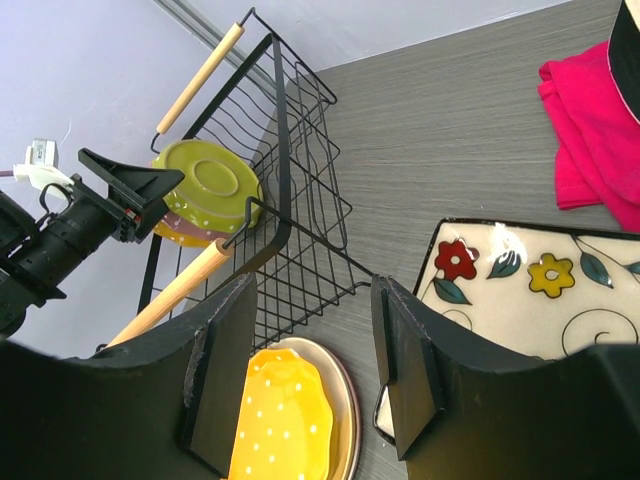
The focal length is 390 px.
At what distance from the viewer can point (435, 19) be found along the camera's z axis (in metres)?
0.538

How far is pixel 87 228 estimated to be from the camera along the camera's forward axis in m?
0.458

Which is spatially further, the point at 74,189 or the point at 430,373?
the point at 74,189

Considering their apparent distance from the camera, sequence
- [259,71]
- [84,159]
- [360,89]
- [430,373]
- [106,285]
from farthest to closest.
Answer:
[259,71] → [106,285] → [360,89] → [84,159] → [430,373]

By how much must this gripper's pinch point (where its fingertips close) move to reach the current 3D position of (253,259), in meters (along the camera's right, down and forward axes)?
(-0.058, 0.000, 0.203)

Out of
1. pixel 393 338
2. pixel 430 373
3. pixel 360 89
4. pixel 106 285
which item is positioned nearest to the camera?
pixel 430 373

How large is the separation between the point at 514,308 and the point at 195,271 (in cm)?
26.4

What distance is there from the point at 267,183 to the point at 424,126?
315 millimetres

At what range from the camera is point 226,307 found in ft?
0.356

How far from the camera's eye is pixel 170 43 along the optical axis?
0.734 metres

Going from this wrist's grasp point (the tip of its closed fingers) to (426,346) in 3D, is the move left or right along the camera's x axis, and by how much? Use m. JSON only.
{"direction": "right", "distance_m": 0.025}

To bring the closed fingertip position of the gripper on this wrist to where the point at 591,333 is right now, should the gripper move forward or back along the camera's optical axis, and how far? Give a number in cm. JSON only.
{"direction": "forward", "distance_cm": 12.3}

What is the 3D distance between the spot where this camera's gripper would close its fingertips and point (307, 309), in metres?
0.350

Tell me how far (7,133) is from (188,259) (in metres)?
0.360

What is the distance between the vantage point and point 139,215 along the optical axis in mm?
475

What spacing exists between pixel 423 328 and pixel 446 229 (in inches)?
11.74

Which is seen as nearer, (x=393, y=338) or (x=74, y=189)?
(x=393, y=338)

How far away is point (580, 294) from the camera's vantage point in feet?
0.936

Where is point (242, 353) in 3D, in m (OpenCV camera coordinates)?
(-0.025, 0.036, 0.124)

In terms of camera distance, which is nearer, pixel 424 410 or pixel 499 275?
pixel 424 410

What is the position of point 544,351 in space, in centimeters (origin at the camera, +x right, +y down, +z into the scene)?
(16.6, 8.3, 28.9)

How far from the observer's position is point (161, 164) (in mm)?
609

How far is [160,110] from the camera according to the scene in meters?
0.742

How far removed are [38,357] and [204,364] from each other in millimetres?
48

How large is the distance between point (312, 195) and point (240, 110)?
30.7cm

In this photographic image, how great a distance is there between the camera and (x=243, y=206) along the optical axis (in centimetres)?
64.8

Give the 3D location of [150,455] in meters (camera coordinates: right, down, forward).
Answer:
(-0.029, 0.037, 0.066)
